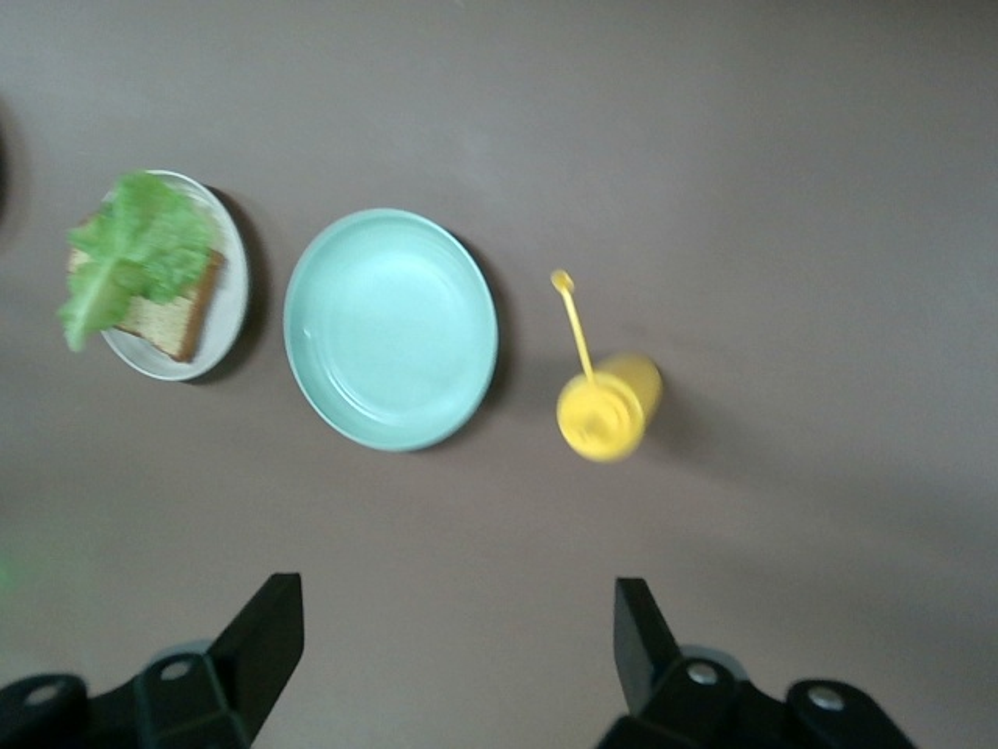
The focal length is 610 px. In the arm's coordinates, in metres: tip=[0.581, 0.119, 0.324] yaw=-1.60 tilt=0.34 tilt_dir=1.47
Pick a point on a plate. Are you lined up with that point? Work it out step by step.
Plate: at (390, 311)
Where the gripper would land: (589, 455)
Gap right in the image ~ -0.200 m
Gap up in the image ~ 0.084 m
Image right, in the arm's axes = (cos(yaw), sin(yaw)) = (cos(-1.60), sin(-1.60)) = (-0.029, -1.000)
Image up, in the arm's axes = (-sin(yaw), cos(yaw)) = (1.000, -0.029)
Move = gap right * image right + gap up * image up = -0.200 * (-0.029, -1.000) + 0.084 * (1.000, -0.029) = (0.090, 0.198) m
Goal = tip + move = (0.581, 0.119) + (0.090, 0.198) = (0.671, 0.317) m
Length of the move = sqrt(0.090**2 + 0.198**2) = 0.217 m
Lined up (within 0.02 m)? 0.217 >= 0.02, so no
